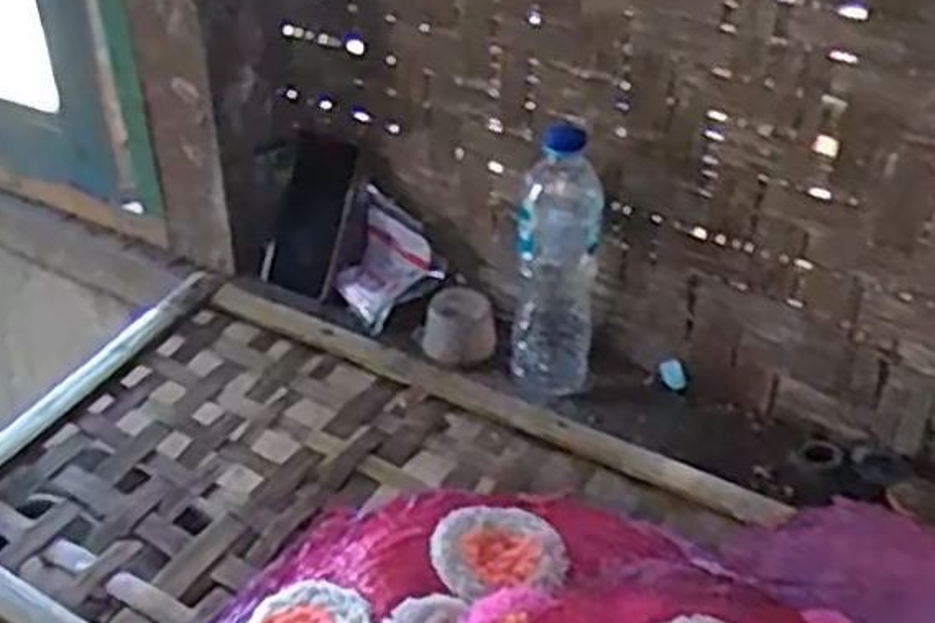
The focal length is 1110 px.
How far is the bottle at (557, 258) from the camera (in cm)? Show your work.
Edge pixels: (569, 121), (541, 396)
Physical size parallel to the image plane ≈ 22.6 cm
Apparent size = sqrt((569 - 541)^2 + (396 - 121)^2) = 276 px
Depth = focal length * physical size / apparent size = 1110 * 22.6 / 276 = 90.9 cm
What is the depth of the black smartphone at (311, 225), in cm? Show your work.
Edge pixels: (330, 136), (292, 292)
Physical size parallel to the image plane ≈ 15.3 cm
Apparent size = sqrt((330 - 292)^2 + (292 - 136)^2) = 161 px
Depth = focal length * physical size / apparent size = 1110 * 15.3 / 161 = 105.5 cm
